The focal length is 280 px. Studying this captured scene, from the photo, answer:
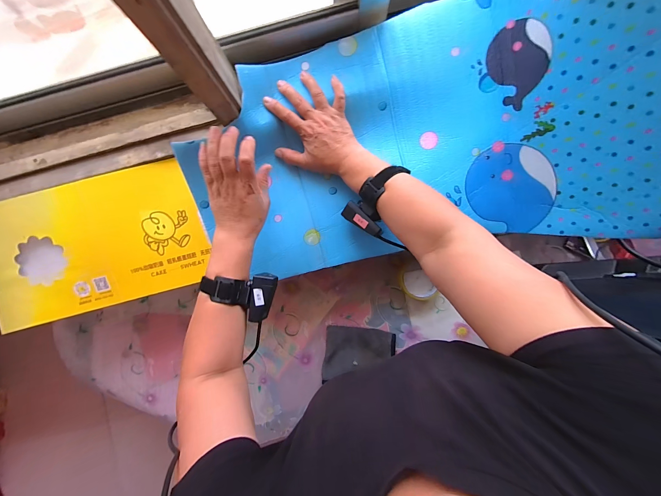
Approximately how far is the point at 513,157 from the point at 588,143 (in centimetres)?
9.1

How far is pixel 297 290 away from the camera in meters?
0.628

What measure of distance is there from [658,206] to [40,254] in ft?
3.146

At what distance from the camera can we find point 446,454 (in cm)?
21.2

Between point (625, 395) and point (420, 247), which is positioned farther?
point (420, 247)

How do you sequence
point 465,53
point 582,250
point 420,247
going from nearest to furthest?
point 420,247 < point 465,53 < point 582,250

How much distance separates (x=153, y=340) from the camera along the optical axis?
650 mm

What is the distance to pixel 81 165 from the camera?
47.6 cm

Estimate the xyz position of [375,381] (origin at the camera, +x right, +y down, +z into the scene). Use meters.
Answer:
(0.053, 0.157, 0.332)

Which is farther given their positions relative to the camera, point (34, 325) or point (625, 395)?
point (34, 325)

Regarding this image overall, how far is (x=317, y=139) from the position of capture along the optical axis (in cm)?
44.0

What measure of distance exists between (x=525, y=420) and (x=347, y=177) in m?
0.352

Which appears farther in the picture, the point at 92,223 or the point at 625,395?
the point at 92,223

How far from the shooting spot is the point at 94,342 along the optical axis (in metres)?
0.649

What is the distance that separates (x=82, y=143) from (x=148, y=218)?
16.3cm

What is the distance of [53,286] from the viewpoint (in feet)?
1.591

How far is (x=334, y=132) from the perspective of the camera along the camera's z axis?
440mm

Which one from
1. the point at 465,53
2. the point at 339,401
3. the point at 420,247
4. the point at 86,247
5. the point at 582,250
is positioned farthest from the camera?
the point at 582,250

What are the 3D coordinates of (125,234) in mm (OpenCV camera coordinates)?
(-350, -23, 481)

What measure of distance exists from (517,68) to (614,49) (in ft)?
0.344

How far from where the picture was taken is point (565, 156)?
422mm

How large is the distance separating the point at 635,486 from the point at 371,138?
463mm

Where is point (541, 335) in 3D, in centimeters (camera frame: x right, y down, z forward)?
(16.7, 6.9, 22.3)
